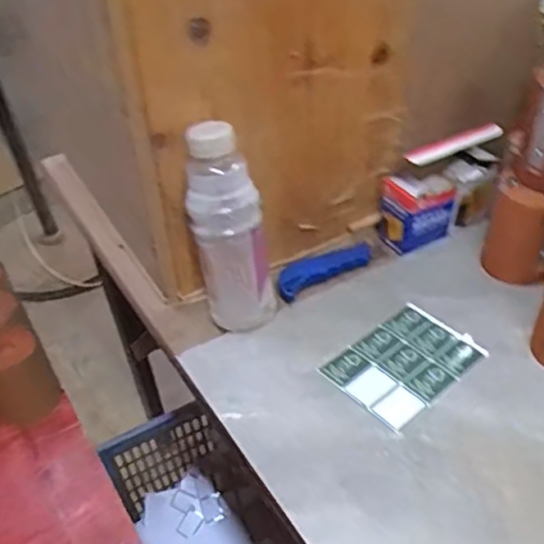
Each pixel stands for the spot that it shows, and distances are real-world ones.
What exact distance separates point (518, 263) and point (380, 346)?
18.7 cm

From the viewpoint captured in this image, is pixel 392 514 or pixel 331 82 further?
pixel 331 82

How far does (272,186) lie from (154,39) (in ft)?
0.633

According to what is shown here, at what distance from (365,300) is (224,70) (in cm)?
26.4

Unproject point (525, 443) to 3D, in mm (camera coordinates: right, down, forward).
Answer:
(218, 147, 535)

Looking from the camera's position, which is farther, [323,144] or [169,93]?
[323,144]

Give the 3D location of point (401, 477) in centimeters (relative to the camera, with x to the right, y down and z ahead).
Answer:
(10.8, 17.0, 52.1)

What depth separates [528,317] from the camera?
2.160 feet

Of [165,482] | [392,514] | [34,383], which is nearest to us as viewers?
[392,514]

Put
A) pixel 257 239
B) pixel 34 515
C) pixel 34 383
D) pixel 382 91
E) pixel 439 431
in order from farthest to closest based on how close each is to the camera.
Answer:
pixel 34 383 → pixel 34 515 → pixel 382 91 → pixel 257 239 → pixel 439 431

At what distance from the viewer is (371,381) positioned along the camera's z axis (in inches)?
23.62

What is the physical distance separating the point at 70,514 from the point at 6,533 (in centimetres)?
7.3

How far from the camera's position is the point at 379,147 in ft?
2.395

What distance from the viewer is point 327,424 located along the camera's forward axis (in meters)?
0.561

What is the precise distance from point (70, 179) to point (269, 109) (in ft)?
1.335

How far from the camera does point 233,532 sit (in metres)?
1.127

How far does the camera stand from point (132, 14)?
0.520m

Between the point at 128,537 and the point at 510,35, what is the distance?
2.361 feet

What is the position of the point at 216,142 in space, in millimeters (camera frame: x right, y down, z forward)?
(-46, -108, 577)

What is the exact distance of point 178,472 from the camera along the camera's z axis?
1194 millimetres

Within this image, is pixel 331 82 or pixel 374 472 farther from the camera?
pixel 331 82

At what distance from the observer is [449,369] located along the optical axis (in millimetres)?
610

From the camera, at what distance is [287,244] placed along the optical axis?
73.2 cm
